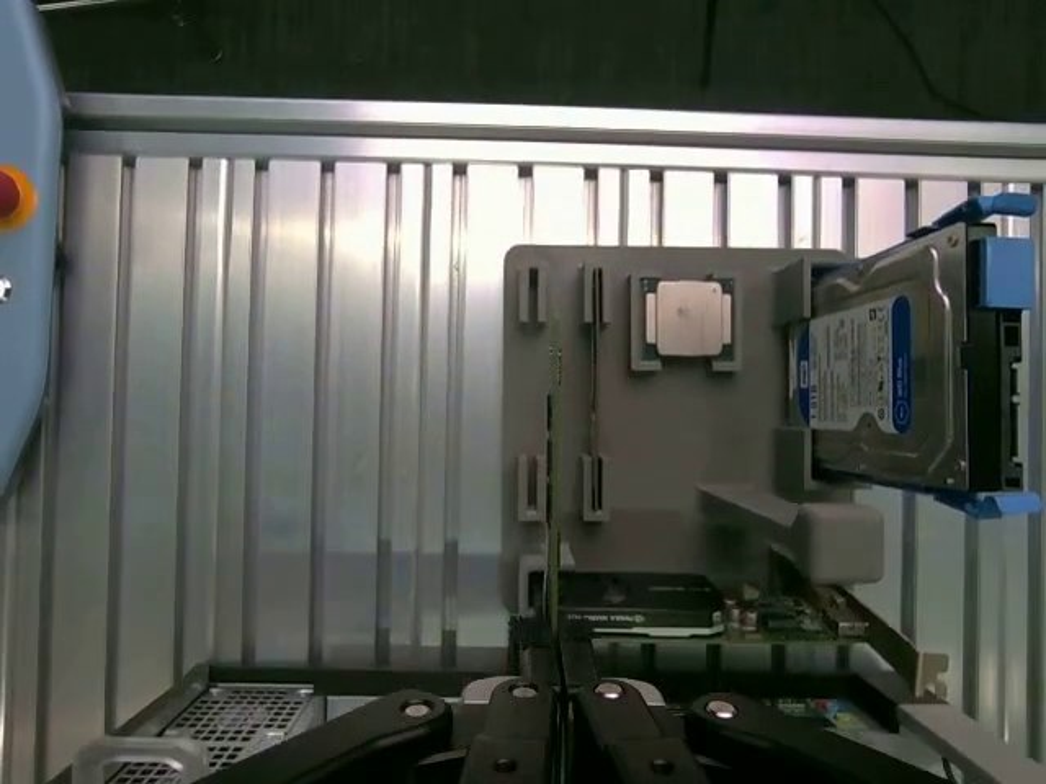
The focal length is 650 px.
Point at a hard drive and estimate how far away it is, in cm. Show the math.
Location: (906, 350)
Endpoints: (903, 485), (911, 240)
Span in the image = √((911 - 903)² + (485 - 240)²) = 245 px
Real span ≈ 10.3 cm
Distance from the camera = focal length × real span / span in the image = 650 × 10.3 / 245 = 27.3 cm
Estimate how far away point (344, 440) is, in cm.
38.3
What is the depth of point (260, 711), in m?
0.341
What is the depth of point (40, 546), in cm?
37.6
